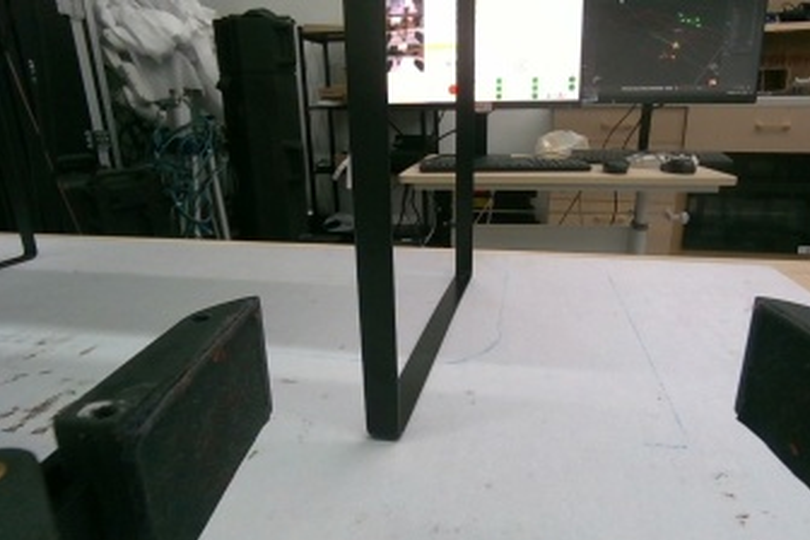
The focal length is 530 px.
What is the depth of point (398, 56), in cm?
146.6
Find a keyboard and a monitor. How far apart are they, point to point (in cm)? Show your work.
Keyboard: at (497, 162), depth: about 135.2 cm
Monitor: at (671, 51), depth: about 142.2 cm
Gap in the image plane: about 57.9 cm
Depth gap = 142.2 - 135.2 = 7.0 cm
Distance = sqrt(gap in the image plane^2 + depth gap^2) = sqrt(57.9^2 + 7.0^2) = 58.3 cm
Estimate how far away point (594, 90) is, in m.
1.46
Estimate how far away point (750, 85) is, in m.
1.40
